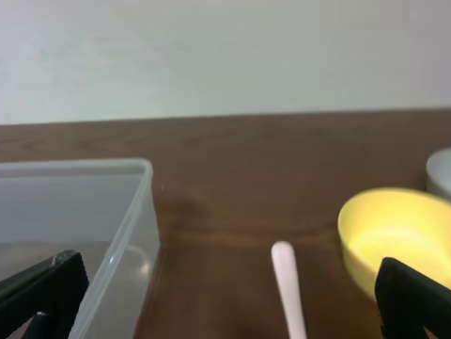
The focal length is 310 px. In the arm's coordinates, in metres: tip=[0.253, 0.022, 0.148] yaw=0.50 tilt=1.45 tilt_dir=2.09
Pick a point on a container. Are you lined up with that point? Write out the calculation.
Container: at (15, 212)
Spot straight below the gripper: below the image
Offset right in the image ≈ -0.258 m
Offset up in the image ≈ 0.202 m
Image right, in the arm's axes = (cos(yaw), sin(yaw)) = (cos(0.50), sin(0.50)) = (0.878, 0.479)
Image up, in the arm's axes = (-sin(yaw), cos(yaw)) = (-0.479, 0.878)
Move = offset right * image right + offset up * image up = -0.258 * (0.878, 0.479) + 0.202 * (-0.479, 0.878) = (-0.323, 0.054) m
New position = tip + move = (0.253, 0.022) + (-0.323, 0.054) = (-0.070, 0.076) m
Distance to move = sqrt((-0.323)^2 + 0.054^2) = 0.327 m
Lined up (within 0.02 m)? 0.327 >= 0.02, so no
